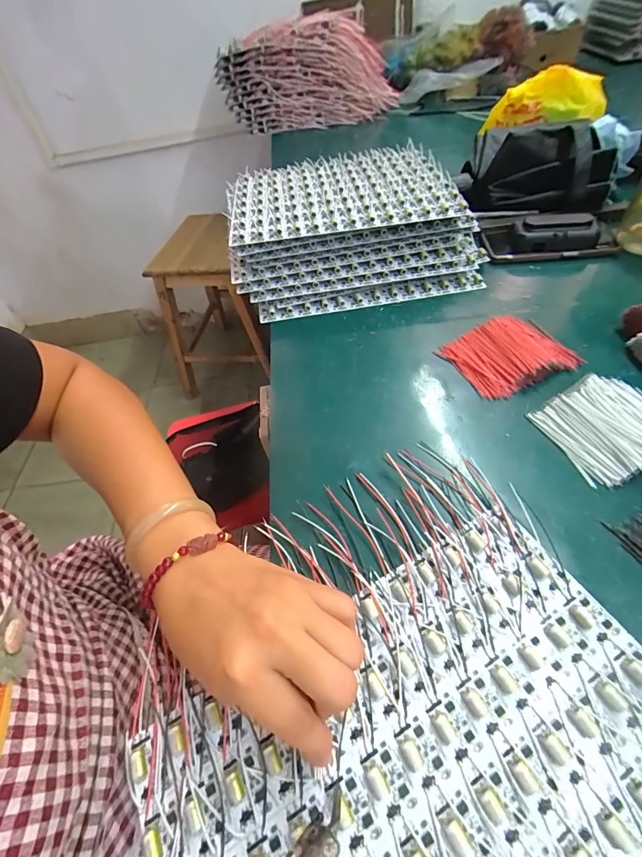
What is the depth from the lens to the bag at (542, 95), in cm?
65.1
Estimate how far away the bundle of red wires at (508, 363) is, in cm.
38.3
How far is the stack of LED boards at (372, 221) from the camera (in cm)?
53.8
